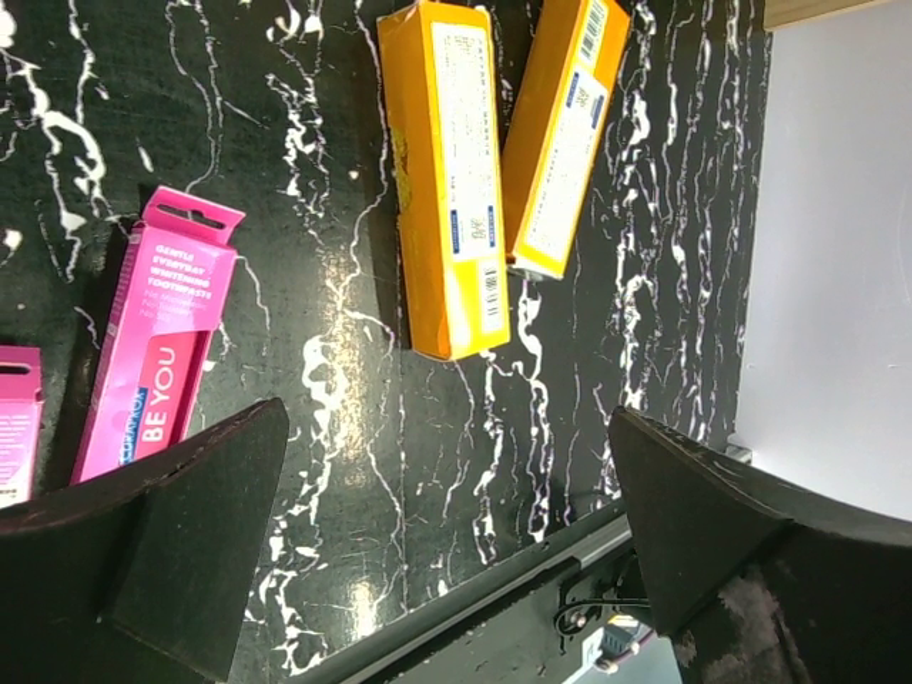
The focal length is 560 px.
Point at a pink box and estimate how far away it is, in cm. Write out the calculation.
Position in the image: (178, 262)
Edges: (107, 331), (205, 356)
Size in the image = √((205 − 107)² + (356 − 331)²) = 101 px
Actual size ≈ 4.2 cm
Depth = focal length × actual size / size in the image = 560 × 4.2 / 101 = 23.3 cm
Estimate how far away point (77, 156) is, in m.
0.22
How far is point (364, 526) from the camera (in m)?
0.34
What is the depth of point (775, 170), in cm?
64.8
